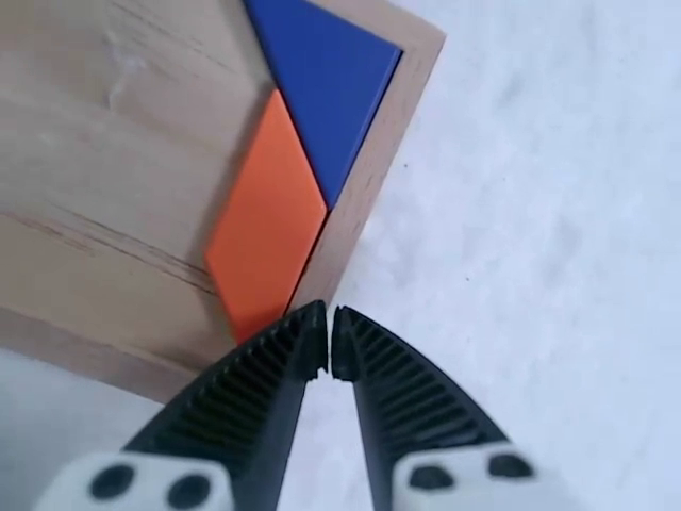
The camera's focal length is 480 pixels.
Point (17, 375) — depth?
12.8 centimeters

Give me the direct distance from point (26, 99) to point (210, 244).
6.0 centimeters

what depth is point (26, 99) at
12.6 centimeters

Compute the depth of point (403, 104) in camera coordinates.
13.4 centimeters

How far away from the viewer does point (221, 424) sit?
8.8 centimeters

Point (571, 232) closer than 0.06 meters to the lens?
no

